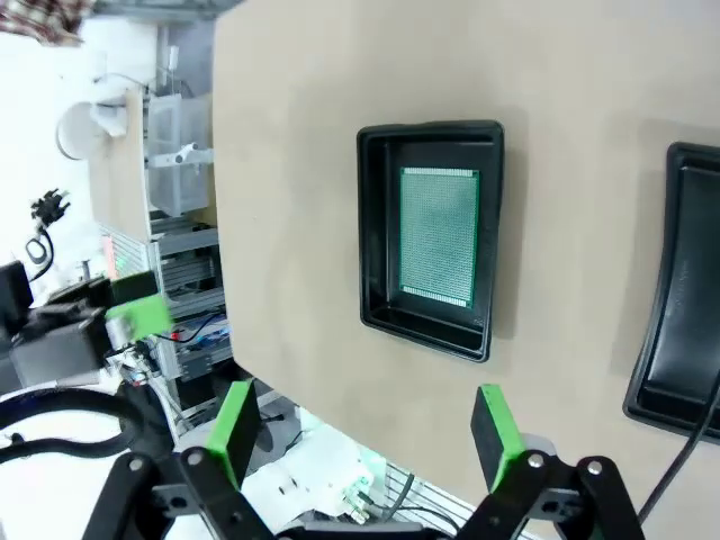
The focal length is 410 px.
The spot at column 62, row 131 is how far from the camera?
a: 60 cm
b: 123 cm

b

Depth reading at the spot at column 338, row 260?
a: 21 cm
b: 45 cm

b

How far is the spot at column 143, row 147 from where the picture was taken?
a: 46 cm
b: 199 cm
c: 75 cm
d: 122 cm

d

Give me the range from the camera to the spot at column 565, row 70.
a: 38 cm
b: 24 cm

b

Give me the depth of the spot at column 685, row 342.
a: 10 cm
b: 100 cm
c: 22 cm
d: 47 cm

c

between the spot at column 43, row 218 and the spot at column 88, row 361 which is further from camera
a: the spot at column 88, row 361
b: the spot at column 43, row 218

b

I'm wondering how far the spot at column 62, row 131 is from the spot at column 338, row 260.
a: 315 cm
b: 153 cm
c: 74 cm

b

I need the actual distance from the spot at column 88, row 361 to the spot at column 43, row 218, not the on-screen one.
a: 220 cm
b: 155 cm

b

